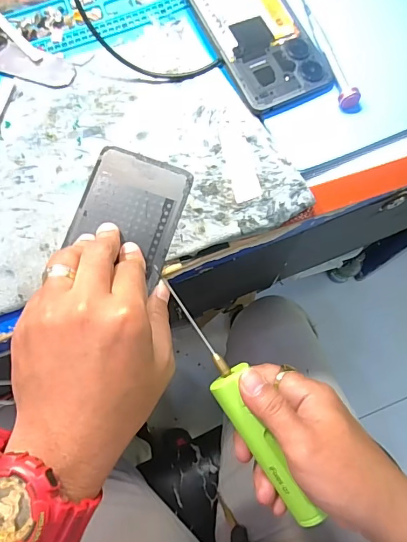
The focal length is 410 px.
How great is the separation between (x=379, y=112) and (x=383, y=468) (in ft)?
0.881

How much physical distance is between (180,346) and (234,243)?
79.3 cm

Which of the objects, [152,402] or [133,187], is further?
[133,187]

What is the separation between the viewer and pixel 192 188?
0.322 m

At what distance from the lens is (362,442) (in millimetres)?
261

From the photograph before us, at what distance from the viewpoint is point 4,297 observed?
307 mm

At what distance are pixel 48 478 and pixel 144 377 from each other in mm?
69

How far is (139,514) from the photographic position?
1.615 ft

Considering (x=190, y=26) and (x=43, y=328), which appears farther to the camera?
(x=190, y=26)

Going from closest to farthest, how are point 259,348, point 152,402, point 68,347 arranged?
point 68,347
point 152,402
point 259,348

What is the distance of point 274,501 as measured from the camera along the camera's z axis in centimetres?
29.9

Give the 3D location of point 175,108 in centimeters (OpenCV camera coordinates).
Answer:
(-2.3, -13.5, 34.4)

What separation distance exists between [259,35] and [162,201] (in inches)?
6.46

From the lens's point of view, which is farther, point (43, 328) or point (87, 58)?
point (87, 58)

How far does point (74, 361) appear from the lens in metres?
0.232

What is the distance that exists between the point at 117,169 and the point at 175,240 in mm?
72

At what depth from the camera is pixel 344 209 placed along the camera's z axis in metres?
0.347

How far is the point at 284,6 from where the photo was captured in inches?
13.75

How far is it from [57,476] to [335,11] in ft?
1.344

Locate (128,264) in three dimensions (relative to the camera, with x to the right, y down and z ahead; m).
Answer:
(-0.049, -0.004, 0.274)

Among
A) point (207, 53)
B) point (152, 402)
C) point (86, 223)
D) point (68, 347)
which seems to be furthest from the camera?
point (207, 53)

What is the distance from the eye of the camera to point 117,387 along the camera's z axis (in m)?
0.236

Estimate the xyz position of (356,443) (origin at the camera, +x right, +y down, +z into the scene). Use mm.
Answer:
(98, 111, 259)
